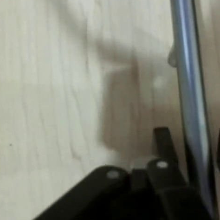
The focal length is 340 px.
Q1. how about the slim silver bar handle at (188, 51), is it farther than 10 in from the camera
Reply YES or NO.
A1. NO

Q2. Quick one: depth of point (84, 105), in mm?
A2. About 180 mm.

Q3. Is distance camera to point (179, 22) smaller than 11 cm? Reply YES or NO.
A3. NO

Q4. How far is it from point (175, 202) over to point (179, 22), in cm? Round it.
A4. Just about 9 cm.

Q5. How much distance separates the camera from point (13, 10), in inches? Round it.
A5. Point (13, 10) sits about 8 in away.

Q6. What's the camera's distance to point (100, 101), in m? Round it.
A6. Estimated at 0.18 m.

